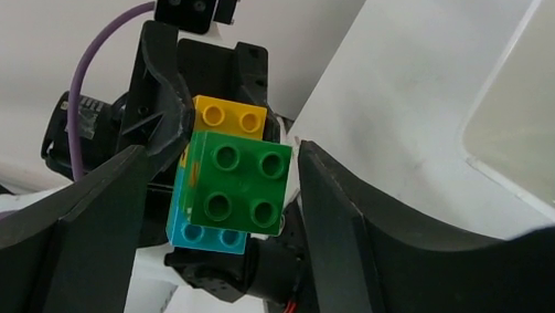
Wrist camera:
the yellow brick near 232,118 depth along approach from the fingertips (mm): 27
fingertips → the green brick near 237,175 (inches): 0.4
